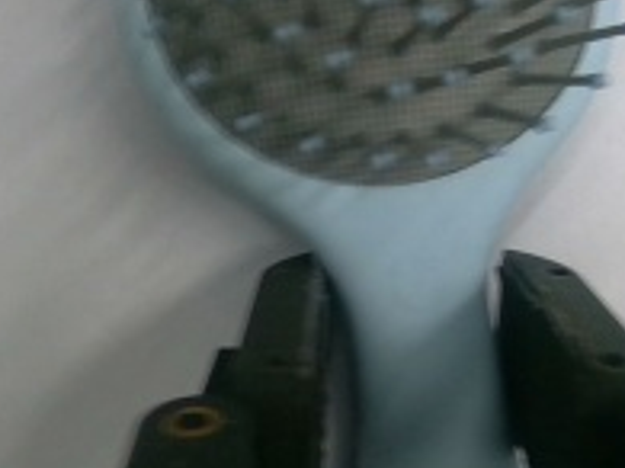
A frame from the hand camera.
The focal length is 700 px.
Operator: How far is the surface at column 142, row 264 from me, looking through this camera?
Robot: Somewhere near 113 millimeters.
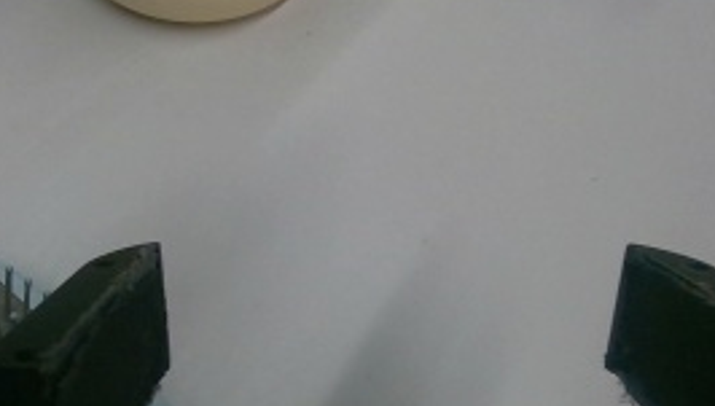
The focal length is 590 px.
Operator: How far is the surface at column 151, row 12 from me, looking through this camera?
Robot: Somewhere near 228 millimeters.
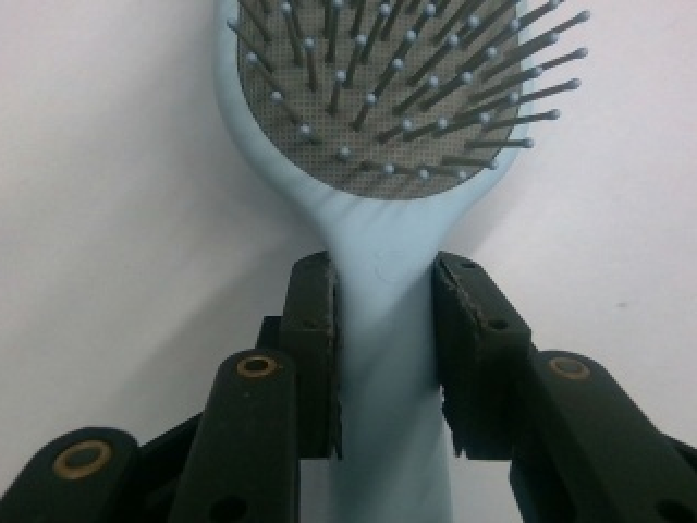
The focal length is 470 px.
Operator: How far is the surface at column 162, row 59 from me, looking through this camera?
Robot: Somewhere near 133 millimeters.
